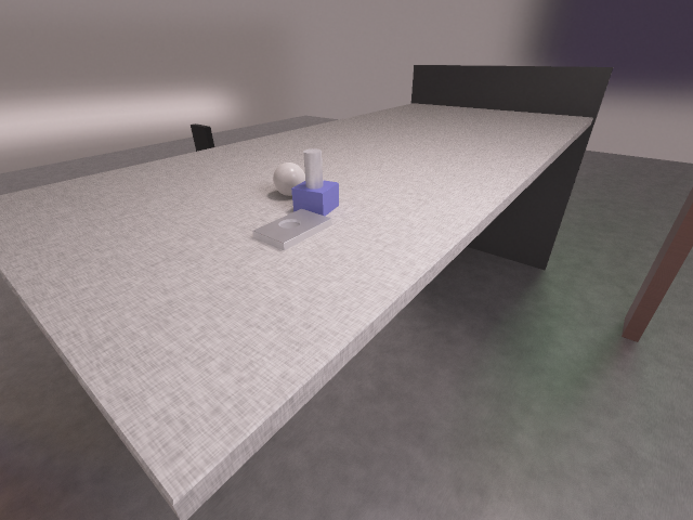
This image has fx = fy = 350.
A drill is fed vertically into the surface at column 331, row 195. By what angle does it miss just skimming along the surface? about 1 deg
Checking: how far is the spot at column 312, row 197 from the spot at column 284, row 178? about 10 cm
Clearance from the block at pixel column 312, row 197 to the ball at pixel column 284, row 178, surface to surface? about 2 cm
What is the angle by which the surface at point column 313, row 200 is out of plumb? about 0 deg
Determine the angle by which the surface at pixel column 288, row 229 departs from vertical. about 83 deg
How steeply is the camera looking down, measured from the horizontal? about 31 deg
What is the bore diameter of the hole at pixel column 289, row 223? about 4 cm
